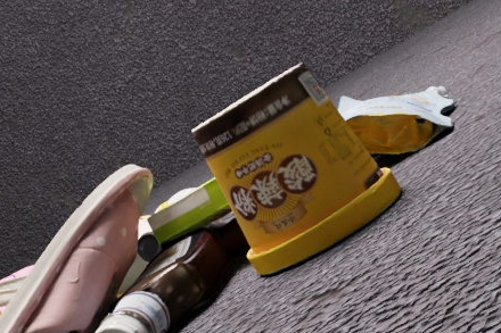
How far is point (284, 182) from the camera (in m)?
0.68
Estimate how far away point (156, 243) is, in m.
0.95
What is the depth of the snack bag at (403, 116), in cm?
94.7
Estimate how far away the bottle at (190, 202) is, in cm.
110.5
